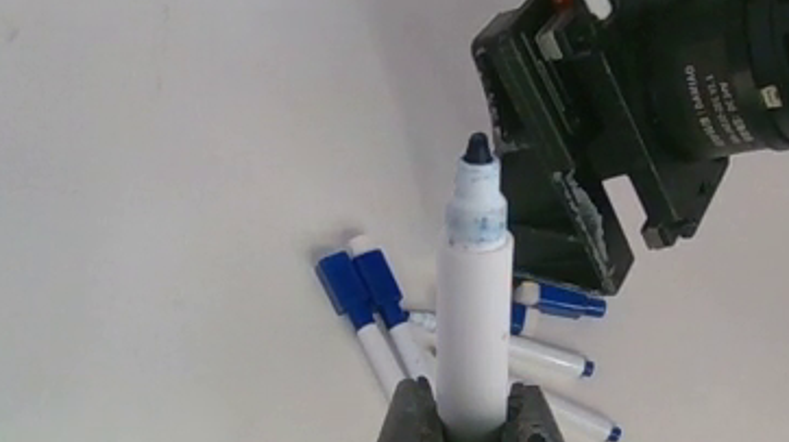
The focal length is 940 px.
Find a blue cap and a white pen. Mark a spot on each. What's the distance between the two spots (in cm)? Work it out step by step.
Blue cap: pixel (341, 281), depth ≈ 38.2 cm
White pen: pixel (476, 242), depth ≈ 10.7 cm
Difference in the image plane ≈ 5.9 cm
Depth difference = 38.2 − 10.7 = 27.5 cm
Distance = √(difference in the image plane² + depth difference²) = √(5.9² + 27.5²) = 28.1 cm
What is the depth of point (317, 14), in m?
0.44
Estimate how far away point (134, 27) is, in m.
0.41
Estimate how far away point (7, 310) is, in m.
0.35
